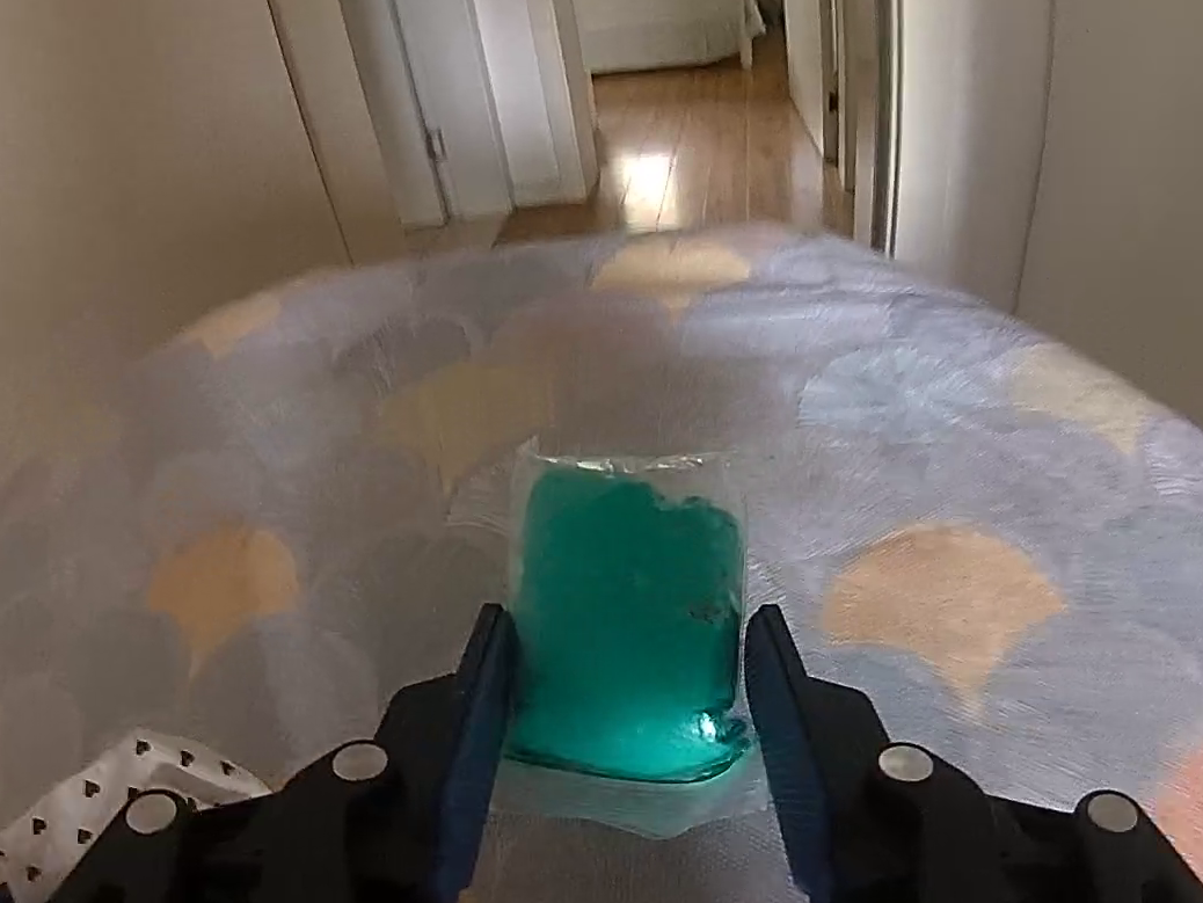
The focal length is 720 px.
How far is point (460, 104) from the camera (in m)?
2.005
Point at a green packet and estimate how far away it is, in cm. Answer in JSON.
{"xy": [627, 620], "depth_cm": 11.8}
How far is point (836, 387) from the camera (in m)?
0.208
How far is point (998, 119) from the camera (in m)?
0.714
